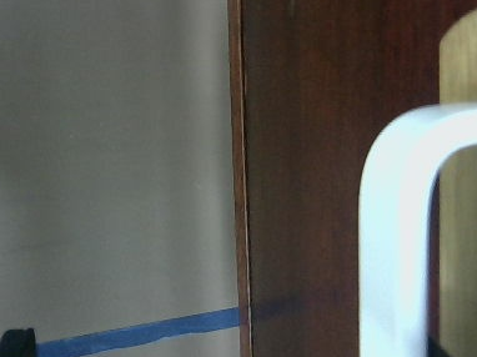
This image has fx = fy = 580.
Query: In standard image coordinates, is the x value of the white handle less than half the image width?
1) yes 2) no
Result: 2
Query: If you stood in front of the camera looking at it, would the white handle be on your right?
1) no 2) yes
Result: 1
